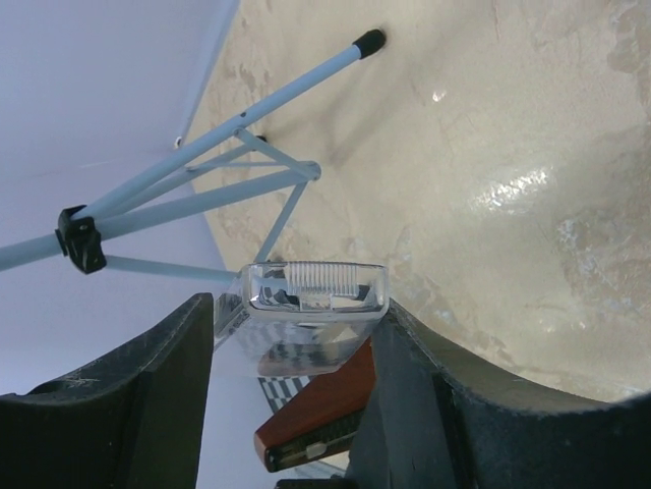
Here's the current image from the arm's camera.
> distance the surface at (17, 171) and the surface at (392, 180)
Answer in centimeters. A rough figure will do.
roughly 75 cm
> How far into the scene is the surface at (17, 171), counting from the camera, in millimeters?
roughly 809 mm
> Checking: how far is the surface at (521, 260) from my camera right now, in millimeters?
roughly 363 mm
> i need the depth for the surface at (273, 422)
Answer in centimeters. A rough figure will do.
roughly 43 cm
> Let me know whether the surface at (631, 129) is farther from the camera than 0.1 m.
yes
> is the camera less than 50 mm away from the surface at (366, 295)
no
